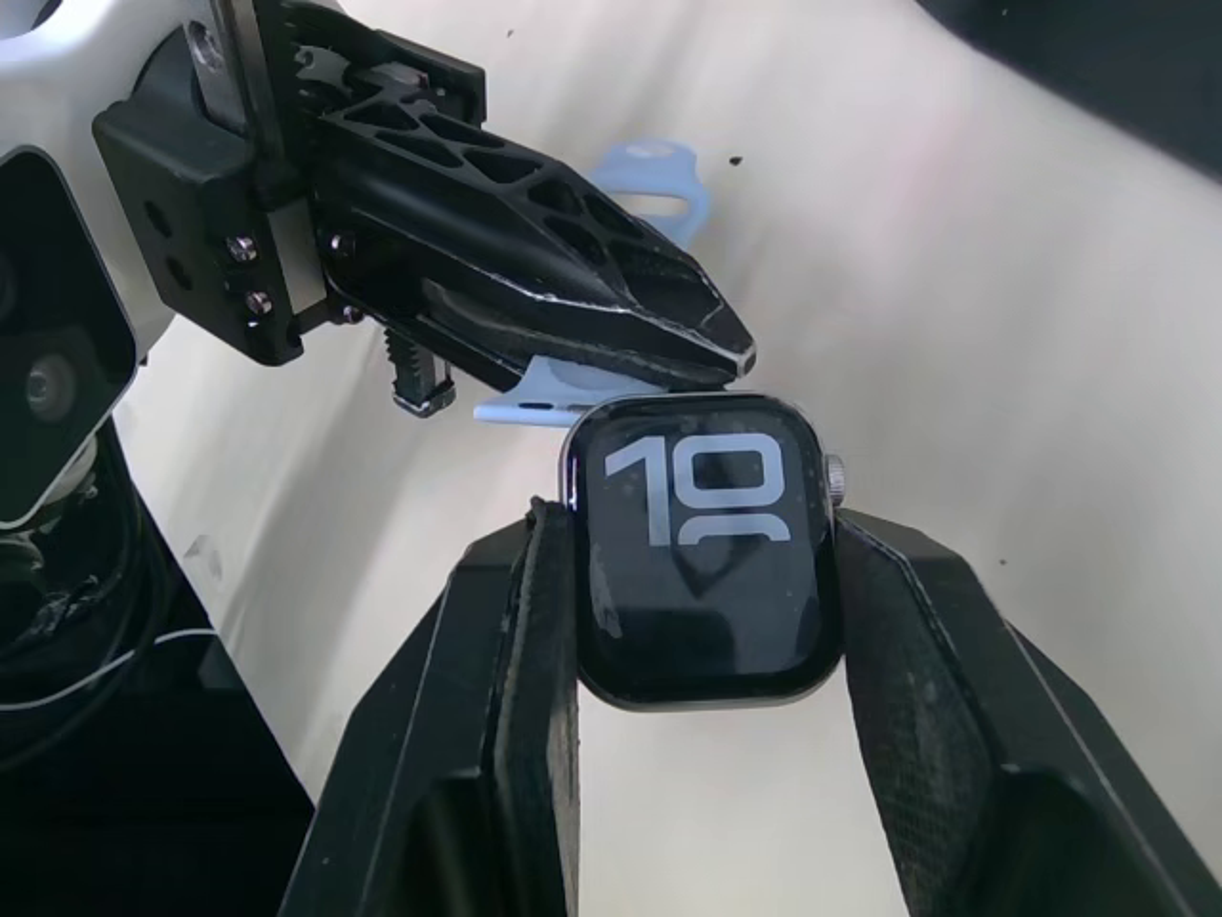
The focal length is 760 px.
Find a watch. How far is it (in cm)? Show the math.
Location: (707, 553)
Opposite edges: (688, 394), (714, 704)
Size in pixels = √((714 - 688)² + (704 - 394)²) = 311 px
Actual size ≈ 3.9 cm
Distance = focal length × actual size / size in pixels = 760 × 3.9 / 311 = 9.5 cm
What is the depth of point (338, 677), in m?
0.27
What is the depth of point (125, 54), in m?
0.11
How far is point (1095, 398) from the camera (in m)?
0.14
